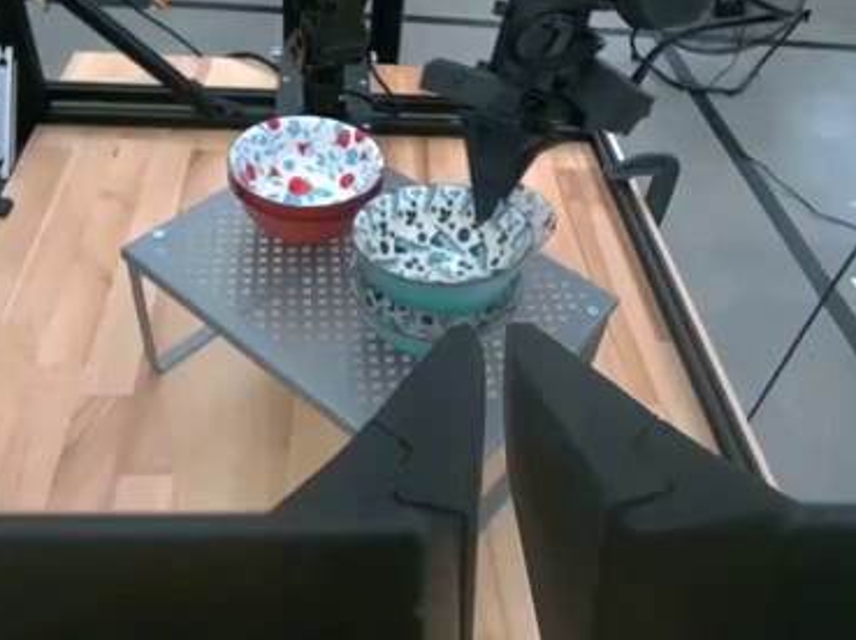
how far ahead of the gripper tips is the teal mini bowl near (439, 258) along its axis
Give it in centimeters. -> The teal mini bowl near (439, 258) is 36.0 cm ahead.
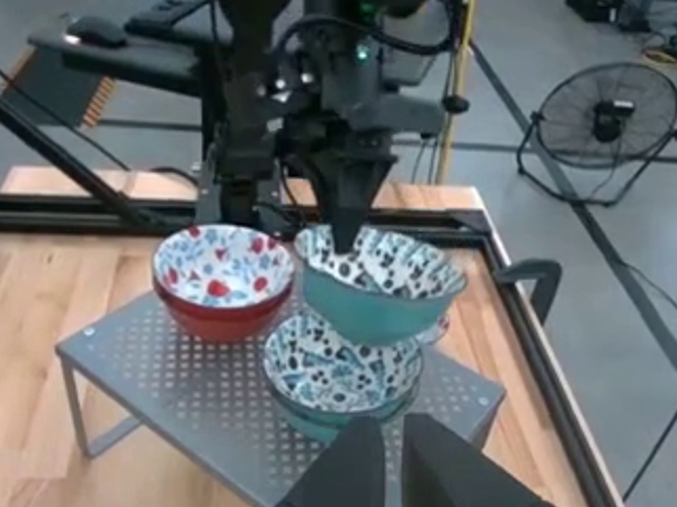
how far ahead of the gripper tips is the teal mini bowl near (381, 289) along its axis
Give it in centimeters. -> The teal mini bowl near (381, 289) is 38.4 cm ahead.
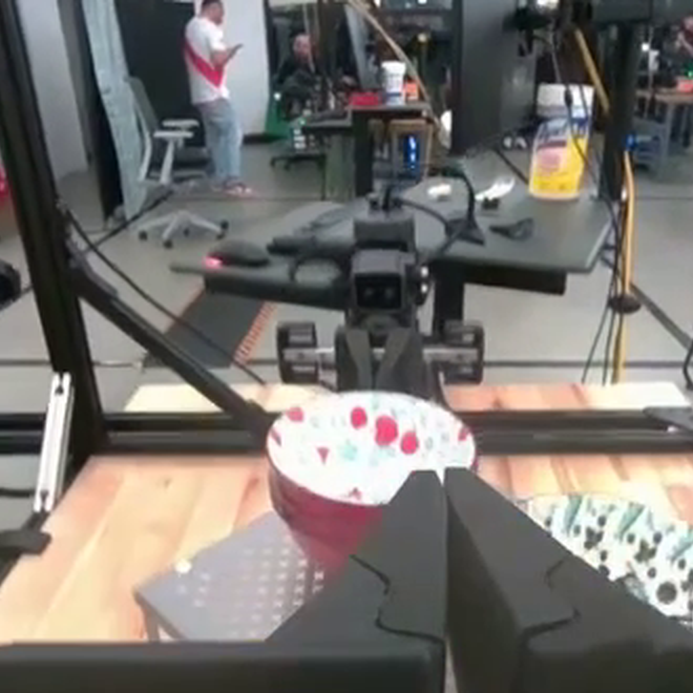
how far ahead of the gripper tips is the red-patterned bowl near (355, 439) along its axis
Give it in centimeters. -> The red-patterned bowl near (355, 439) is 29.6 cm ahead.
